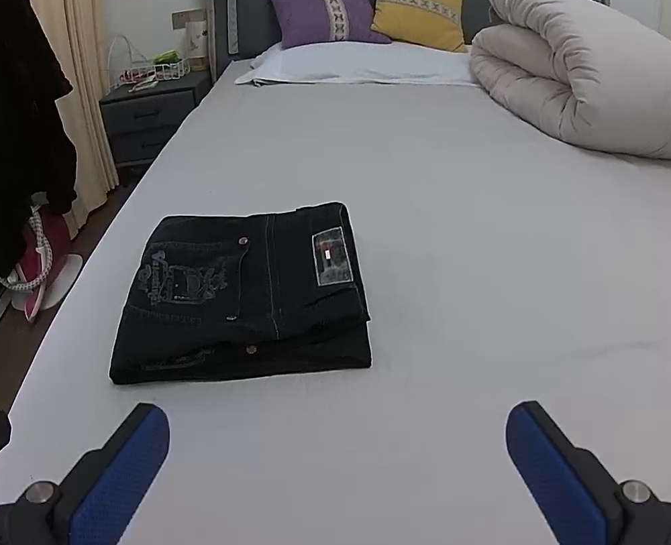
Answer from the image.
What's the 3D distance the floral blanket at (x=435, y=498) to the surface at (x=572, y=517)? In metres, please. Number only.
Floral blanket not visible

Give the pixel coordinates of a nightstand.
(x=151, y=114)

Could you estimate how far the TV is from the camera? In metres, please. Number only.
Not in this picture

